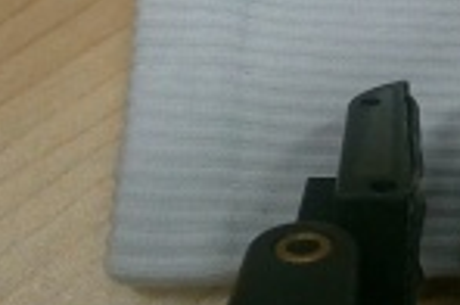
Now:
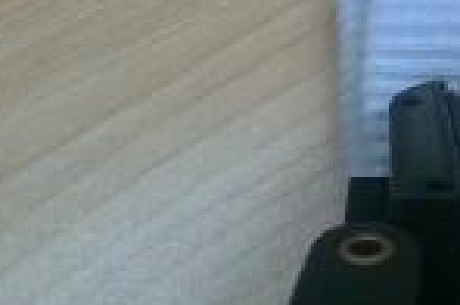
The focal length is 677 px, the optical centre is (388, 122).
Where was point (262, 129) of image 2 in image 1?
[83, 79]
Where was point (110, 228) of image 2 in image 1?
out of view
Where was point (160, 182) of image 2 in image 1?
out of view
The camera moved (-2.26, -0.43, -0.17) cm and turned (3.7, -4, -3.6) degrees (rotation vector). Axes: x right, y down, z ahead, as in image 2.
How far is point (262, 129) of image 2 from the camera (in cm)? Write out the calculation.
Match in image 1: (83, 79)
Lens distortion: small
Corrected for the turn = (83, 79) rotated by (-3.7, 4, 3.6) degrees = (141, 106)
Shift in x = 141 - 262 = -121 px
Pixels from centre = 141 - 388 = -247 px
Depth = (focal length * move right - pixels from centre * move ahead) / shift = (677 * (-2.26) - (-247) * (-0.17)) / (-121) = (-1530.02 - 41.99) / (-121) = -1572.01 / (-121) = 13.0 cm
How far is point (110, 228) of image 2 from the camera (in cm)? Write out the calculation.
Match in image 1: out of view, so can't triangulate
Depth by eye ≈ 12.0 cm
